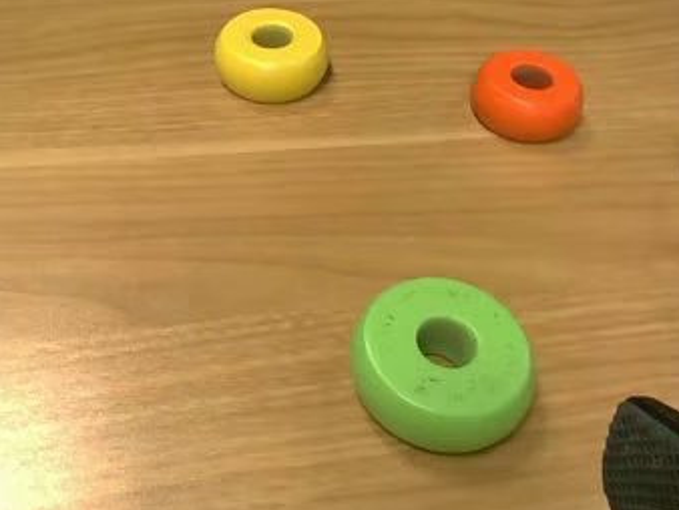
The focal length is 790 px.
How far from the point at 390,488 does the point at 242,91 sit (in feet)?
0.565

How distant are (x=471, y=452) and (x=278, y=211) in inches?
4.20

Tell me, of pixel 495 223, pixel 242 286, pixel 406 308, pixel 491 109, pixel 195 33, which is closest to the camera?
pixel 406 308

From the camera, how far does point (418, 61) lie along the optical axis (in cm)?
35.7

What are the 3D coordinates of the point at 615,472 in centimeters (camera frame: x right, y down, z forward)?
(2.8, 2.2, 8.7)

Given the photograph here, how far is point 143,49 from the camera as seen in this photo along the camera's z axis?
13.59 inches

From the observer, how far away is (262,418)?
234mm

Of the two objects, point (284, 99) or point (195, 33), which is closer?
point (284, 99)

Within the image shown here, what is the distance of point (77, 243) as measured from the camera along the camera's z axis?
0.268 metres

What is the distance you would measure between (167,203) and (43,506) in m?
0.117

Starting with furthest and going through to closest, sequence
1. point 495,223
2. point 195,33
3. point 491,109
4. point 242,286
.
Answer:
1. point 195,33
2. point 491,109
3. point 495,223
4. point 242,286

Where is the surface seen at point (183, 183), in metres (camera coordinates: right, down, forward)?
(-0.059, -0.027, 0.293)

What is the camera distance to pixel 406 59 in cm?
35.8

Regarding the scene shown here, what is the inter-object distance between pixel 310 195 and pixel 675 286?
128 mm

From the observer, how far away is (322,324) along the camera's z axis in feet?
0.847

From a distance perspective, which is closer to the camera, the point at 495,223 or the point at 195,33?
the point at 495,223

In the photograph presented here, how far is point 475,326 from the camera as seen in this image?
240 mm

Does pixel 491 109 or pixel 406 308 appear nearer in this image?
pixel 406 308

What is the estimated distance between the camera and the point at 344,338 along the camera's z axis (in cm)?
25.6

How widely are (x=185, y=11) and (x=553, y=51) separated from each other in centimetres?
17.4

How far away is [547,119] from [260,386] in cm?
15.8

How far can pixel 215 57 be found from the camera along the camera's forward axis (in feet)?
1.070

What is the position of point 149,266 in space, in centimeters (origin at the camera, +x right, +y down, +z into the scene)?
(-6.5, 0.4, 26.6)
